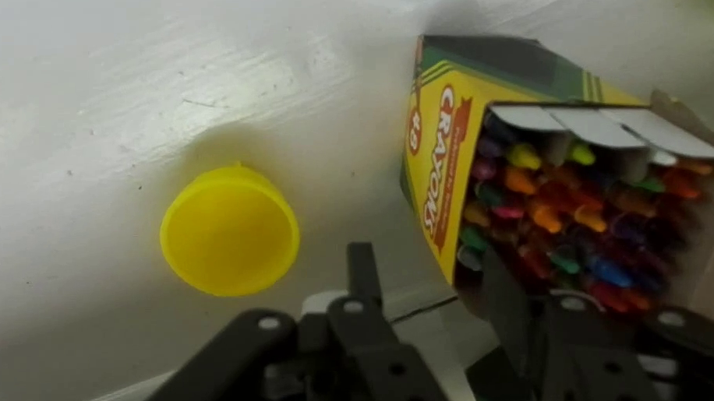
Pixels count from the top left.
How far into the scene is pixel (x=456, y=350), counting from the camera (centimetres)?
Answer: The photo places pixel (x=456, y=350) at a depth of 35.2 centimeters.
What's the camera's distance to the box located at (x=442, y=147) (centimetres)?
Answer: The distance between the lens and the box located at (x=442, y=147) is 21.8 centimeters.
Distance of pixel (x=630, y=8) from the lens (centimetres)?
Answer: The distance between the camera and pixel (x=630, y=8) comes out to 26.3 centimeters.
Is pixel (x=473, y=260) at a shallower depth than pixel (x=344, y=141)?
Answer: Yes
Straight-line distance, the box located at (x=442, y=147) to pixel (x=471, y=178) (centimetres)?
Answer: Measured in 3D, the distance from the box located at (x=442, y=147) to pixel (x=471, y=178) is 2.5 centimeters.
